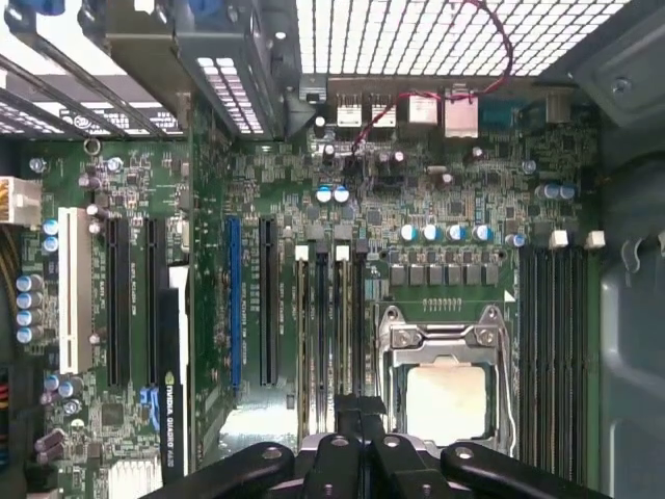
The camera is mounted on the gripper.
**depth of the surface at (214, 427)
Tell me briefly.**
Depth: 184 millimetres.

**What is the depth value of the surface at (253, 439)? Tell me briefly.**
217 millimetres or so.

**Could you estimate how far the surface at (190, 361) is from the camera? Tell me briefly.**
It's about 157 millimetres away.

**For this image, is the surface at (114, 454) less than 500 millimetres away from the camera? True or false?**
true

**how far away is the surface at (361, 269) from the camera in this shot
Tell me briefly.**
The camera is 226 millimetres from the surface at (361, 269).

